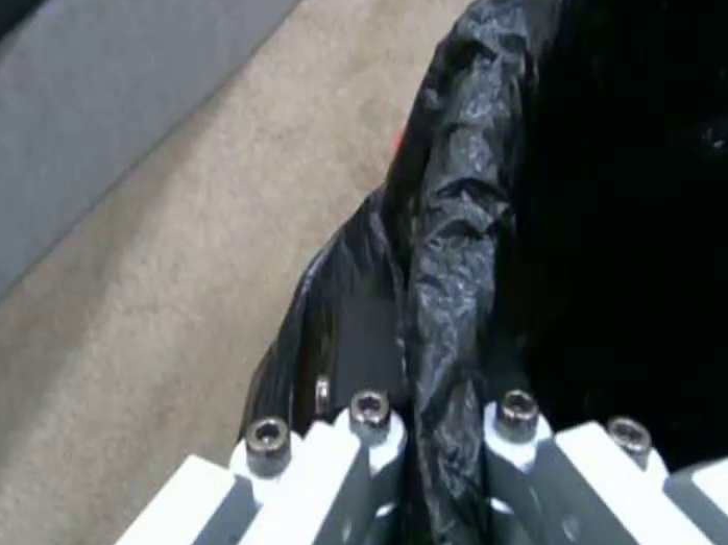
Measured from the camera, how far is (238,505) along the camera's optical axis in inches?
3.05

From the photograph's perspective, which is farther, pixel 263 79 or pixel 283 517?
pixel 263 79

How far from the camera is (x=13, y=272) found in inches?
18.86

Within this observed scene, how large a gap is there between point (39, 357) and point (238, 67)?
353 mm

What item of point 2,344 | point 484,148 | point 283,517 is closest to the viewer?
point 283,517

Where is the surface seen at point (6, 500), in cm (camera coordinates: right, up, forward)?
(-29.3, -14.0, 40.8)

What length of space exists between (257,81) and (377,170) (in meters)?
0.185

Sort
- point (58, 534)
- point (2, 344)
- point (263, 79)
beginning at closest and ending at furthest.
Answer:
point (58, 534)
point (2, 344)
point (263, 79)

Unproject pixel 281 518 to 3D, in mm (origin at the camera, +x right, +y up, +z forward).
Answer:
(-12, -26, 70)

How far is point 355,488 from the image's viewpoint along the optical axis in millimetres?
81

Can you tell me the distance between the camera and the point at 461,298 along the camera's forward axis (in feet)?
0.331

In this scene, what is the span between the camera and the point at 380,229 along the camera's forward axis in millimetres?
126

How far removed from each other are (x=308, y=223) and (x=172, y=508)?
497mm

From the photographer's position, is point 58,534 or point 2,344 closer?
point 58,534

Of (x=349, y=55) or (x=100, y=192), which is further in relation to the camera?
(x=349, y=55)

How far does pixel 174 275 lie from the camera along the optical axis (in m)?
0.517

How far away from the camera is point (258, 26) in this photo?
0.663 metres

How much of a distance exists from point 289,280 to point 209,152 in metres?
0.167

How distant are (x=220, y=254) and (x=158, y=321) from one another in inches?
3.22

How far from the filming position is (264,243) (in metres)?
0.546

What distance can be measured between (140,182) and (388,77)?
0.329m

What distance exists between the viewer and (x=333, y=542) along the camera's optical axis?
7.4cm

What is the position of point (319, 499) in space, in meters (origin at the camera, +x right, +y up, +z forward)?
(-0.006, -0.025, 0.073)
